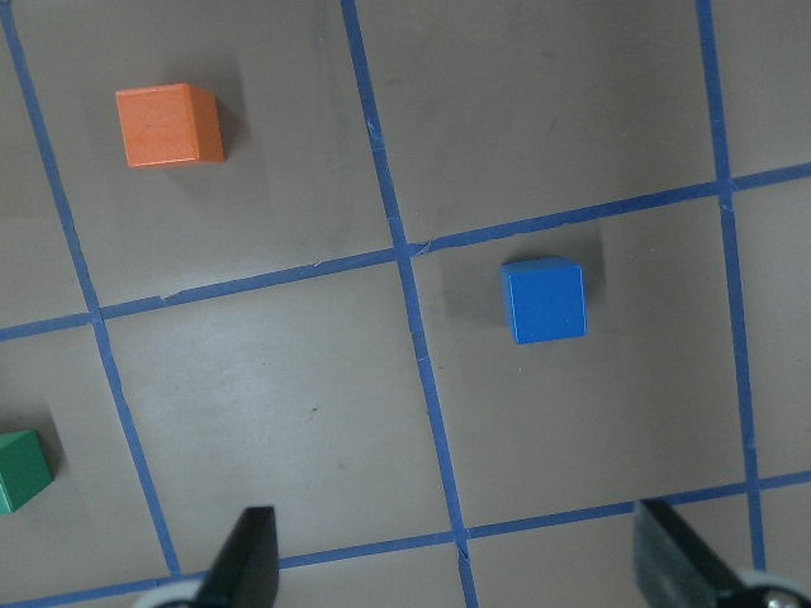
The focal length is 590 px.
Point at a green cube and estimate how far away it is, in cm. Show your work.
Position in the image: (23, 468)
Endpoints: (25, 431), (25, 502)
Size in the image = 502 - 431 = 71 px
Physical size ~ 5.5 cm
Depth = focal length * physical size / size in the image = 590 * 5.5 / 71 = 45.7 cm
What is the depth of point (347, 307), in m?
0.450
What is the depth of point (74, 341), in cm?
46.5
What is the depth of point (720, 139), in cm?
41.4
